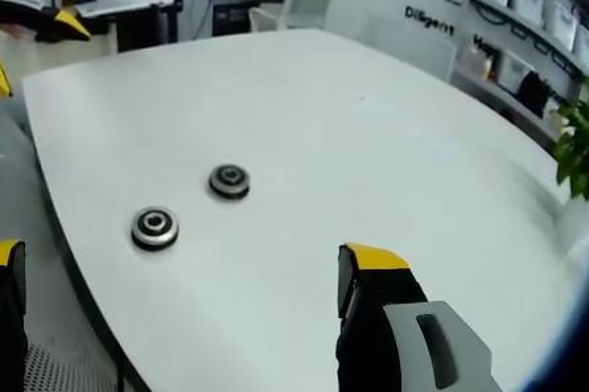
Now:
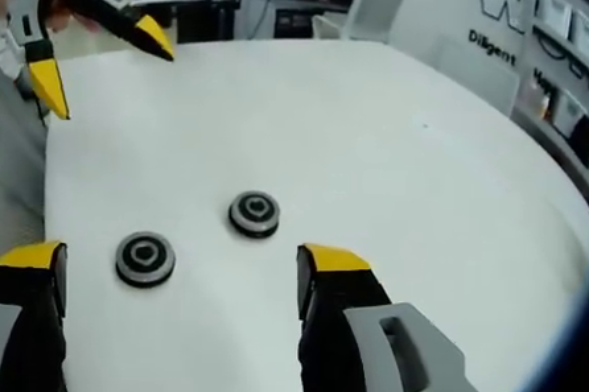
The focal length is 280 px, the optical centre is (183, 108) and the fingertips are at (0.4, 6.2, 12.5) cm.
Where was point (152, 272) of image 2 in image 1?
[163, 236]
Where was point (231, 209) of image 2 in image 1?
[211, 179]
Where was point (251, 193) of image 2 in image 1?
[224, 165]
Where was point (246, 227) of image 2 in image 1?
[225, 191]
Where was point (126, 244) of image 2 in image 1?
[139, 216]
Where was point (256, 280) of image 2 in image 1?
[242, 230]
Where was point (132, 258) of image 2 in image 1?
[146, 226]
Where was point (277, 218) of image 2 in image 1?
[248, 182]
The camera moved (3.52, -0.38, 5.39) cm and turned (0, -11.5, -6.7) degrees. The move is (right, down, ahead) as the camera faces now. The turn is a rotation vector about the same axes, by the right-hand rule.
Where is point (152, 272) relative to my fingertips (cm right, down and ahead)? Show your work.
Same point in image 1: (163, 236)
Lens distortion: noticeable, but triangulation still works here
Corrected for the turn = (163, 236) rotated by (0, 11.5, 6.7) degrees = (204, 236)
Disparity in x = 204 - 152 = 52 px
Pixels from centre = 204 - 183 = 21 px
Depth = (focal length × move right - pixels from centre × move ahead) / disparity = (280 × 3.52 - 21 × 5.39) / 52 = (985.6 - 113.19) / 52 = 872.41 / 52 = 16.8 cm
Right of the camera ≈ -2.1 cm
Down from the camera ≈ 11.3 cm
Offset = (right, down, depth) - fingertips = (-2.1, 11.3, 16.8) - (0.4, 6.2, 12.5) = (-2.5, 5.1, 4.3) cm
Between the fingers? no
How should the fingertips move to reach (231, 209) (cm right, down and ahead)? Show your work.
Same point in image 1: (211, 179)
Lens distortion: too large to triangulate
Estimated depth ≈ 21.9 cm
Right of the camera ≈ 4.0 cm
Down from the camera ≈ 8.4 cm
Offset = (right, down, depth) - fingertips = (4.0, 8.4, 21.9) - (0.4, 6.2, 12.5) = (3.6, 2.2, 9.4) cm
Between the fingers? no
